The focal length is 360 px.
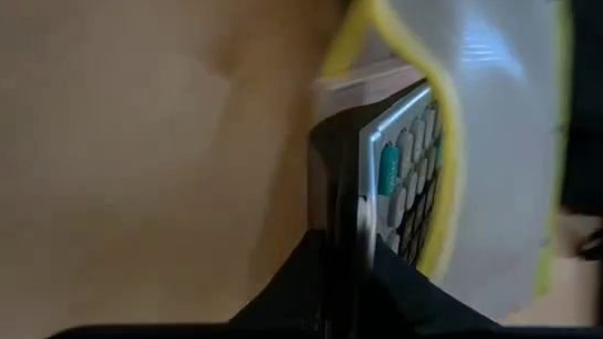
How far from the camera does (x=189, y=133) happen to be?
20.3cm

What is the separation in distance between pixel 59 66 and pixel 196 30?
7.4 cm

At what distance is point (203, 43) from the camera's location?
0.214 meters

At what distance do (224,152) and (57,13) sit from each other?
0.104 meters

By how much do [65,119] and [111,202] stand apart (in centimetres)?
4.5

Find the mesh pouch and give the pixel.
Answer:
(490, 115)

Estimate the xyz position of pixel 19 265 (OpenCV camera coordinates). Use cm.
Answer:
(-12.3, 4.2, 15.5)

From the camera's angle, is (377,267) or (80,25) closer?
(377,267)

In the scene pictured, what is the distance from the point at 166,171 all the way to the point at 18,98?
71 mm

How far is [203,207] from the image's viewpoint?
0.663 feet

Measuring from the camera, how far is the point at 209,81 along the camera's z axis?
0.213m

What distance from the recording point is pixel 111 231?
0.578 feet

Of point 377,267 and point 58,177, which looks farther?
point 58,177

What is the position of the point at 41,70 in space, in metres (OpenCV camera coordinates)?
(-0.121, -0.046, 0.169)

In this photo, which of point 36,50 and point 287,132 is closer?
point 36,50

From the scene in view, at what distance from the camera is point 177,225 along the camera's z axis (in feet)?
0.635

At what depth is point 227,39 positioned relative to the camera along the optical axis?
22.2cm

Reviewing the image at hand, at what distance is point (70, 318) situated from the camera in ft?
0.533
